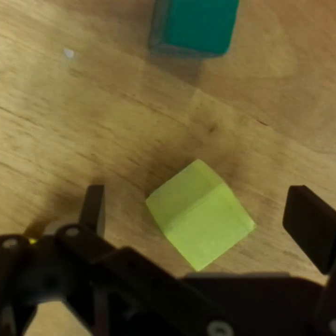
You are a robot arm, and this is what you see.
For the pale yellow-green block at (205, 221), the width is 3.4 centimeters.
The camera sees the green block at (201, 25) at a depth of 11.9 centimeters.
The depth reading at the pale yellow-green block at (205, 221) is 14.3 centimeters.
